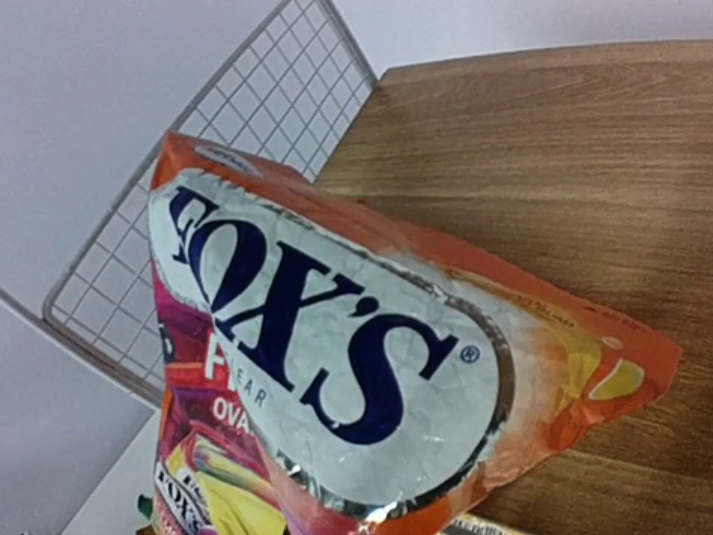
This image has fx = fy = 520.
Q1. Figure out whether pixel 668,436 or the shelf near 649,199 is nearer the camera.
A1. pixel 668,436

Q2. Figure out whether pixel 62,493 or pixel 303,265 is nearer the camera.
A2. pixel 303,265

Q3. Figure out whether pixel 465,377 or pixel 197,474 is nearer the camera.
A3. pixel 465,377

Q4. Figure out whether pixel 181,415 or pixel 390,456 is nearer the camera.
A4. pixel 390,456

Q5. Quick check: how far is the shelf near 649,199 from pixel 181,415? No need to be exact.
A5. ~145 mm

